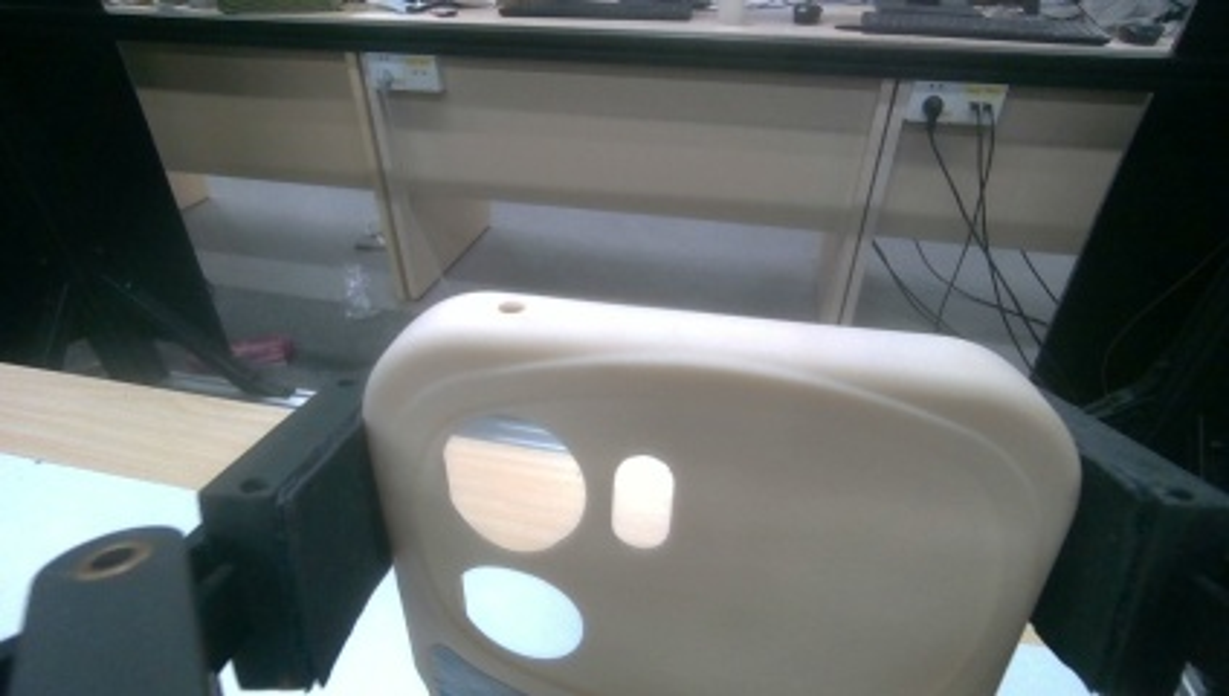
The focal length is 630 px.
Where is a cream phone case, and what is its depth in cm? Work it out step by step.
Position in the image: (726, 508)
Endpoints: (381, 494), (1076, 494)
Span in pixels = 1076 - 381 = 695 px
Actual span ≈ 8.1 cm
Depth = focal length · actual span / span in pixels = 630 · 8.1 / 695 = 7.3 cm
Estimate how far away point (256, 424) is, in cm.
44.7
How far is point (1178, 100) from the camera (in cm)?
86.8
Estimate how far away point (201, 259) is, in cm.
207.4
